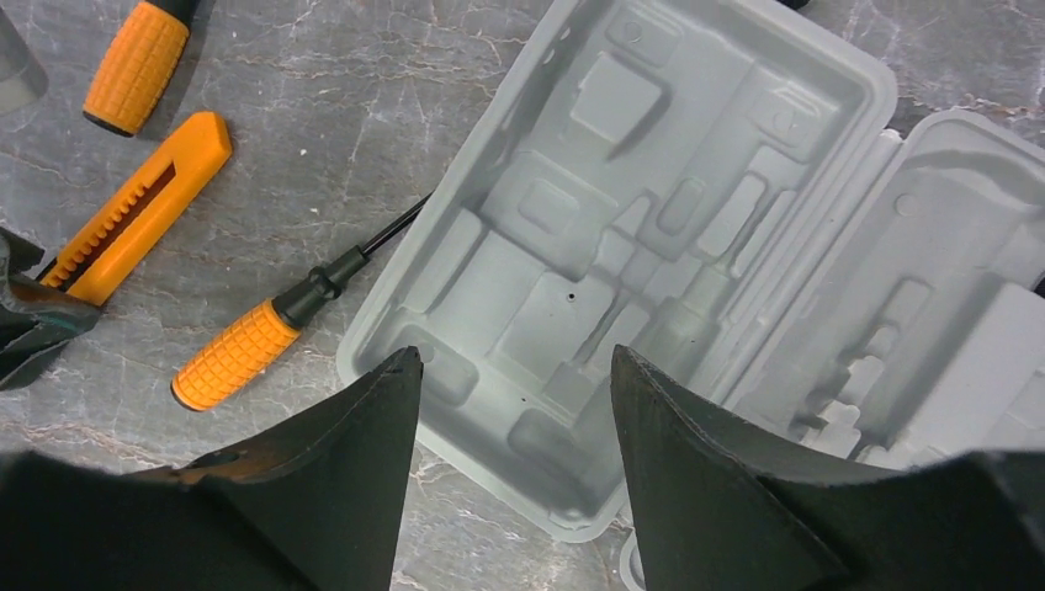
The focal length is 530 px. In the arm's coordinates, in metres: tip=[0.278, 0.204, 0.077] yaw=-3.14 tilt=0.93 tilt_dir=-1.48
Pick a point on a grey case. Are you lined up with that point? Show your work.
Grey case: pixel (579, 308)
Where the gripper would land if lowered vertically: (533, 349)
Error right in the image: about 0.018 m
Error up in the image: about 0.015 m
Image right, in the arm's axes = (cos(yaw), sin(yaw)) = (cos(-3.14), sin(-3.14)) = (-1.000, -0.002)
Image up, in the arm's axes = (-sin(yaw), cos(yaw)) = (0.002, -1.000)
Move = error right * image right + error up * image up = 0.018 * (-1.000, -0.002) + 0.015 * (0.002, -1.000) = (-0.018, -0.015) m
Target = tip + move = (0.278, 0.204) + (-0.018, -0.015) = (0.260, 0.189) m
Distance to move = sqrt((-0.018)^2 + (-0.015)^2) = 0.023 m
Lined up (within 0.02 m)? 0.023 >= 0.02, so no
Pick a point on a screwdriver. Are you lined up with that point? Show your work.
Screwdriver: pixel (242, 355)
Where the gripper would land if lowered vertically: (533, 349)
Error right in the image: about -0.116 m
Error up in the image: about -0.003 m
Image right, in the arm's axes = (cos(yaw), sin(yaw)) = (cos(-3.14), sin(-3.14)) = (-1.000, -0.002)
Image up, in the arm's axes = (-sin(yaw), cos(yaw)) = (0.002, -1.000)
Move = error right * image right + error up * image up = -0.116 * (-1.000, -0.002) + (-0.003) * (0.002, -1.000) = (0.116, 0.003) m
Target = tip + move = (0.278, 0.204) + (0.116, 0.003) = (0.394, 0.207) m
Distance to move = sqrt(0.116^2 + 0.003^2) = 0.116 m
Lined up (within 0.02 m)? 0.116 >= 0.02, so no
